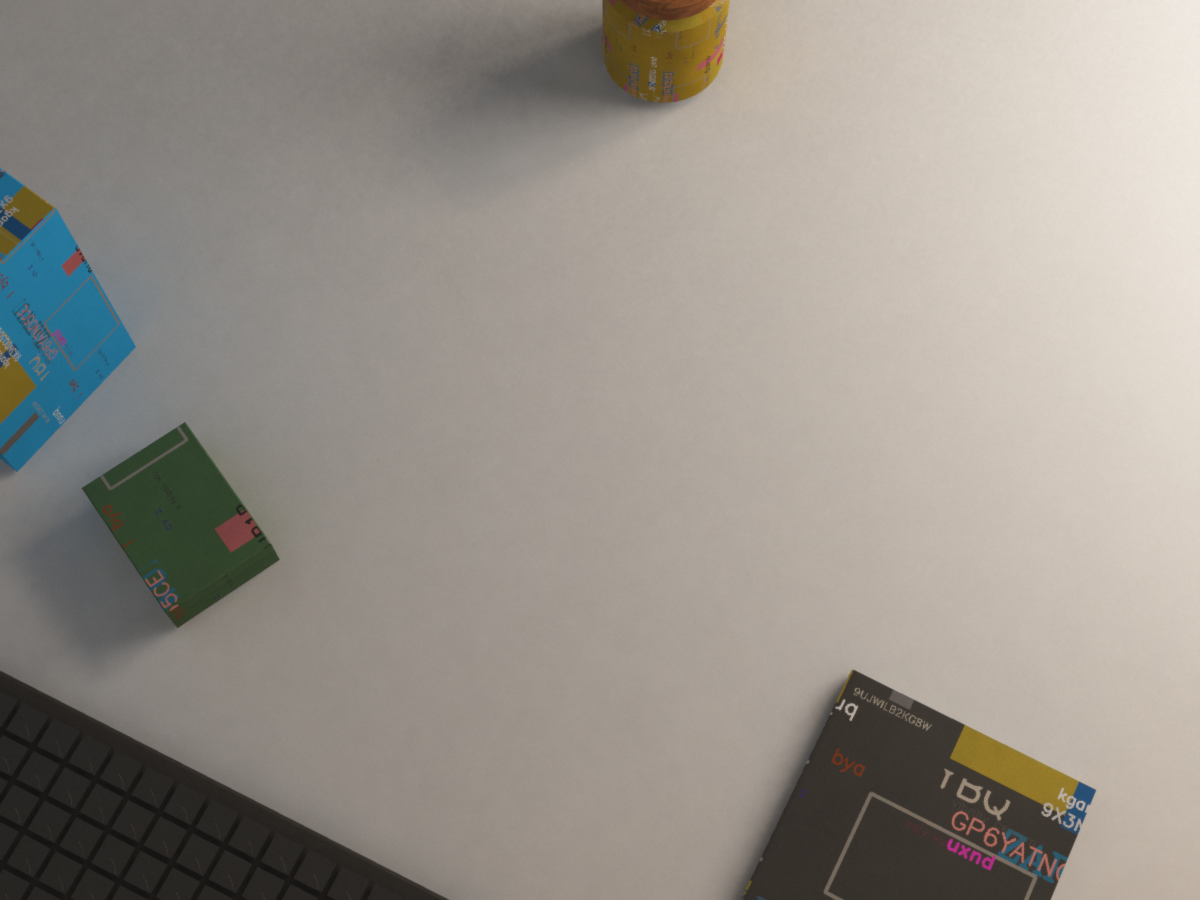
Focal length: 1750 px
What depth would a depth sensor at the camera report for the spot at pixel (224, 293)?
101.5 cm

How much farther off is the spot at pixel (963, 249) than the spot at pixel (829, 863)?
14.5 cm

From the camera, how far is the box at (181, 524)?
93.1 cm

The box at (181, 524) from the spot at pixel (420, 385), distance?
15.6 cm

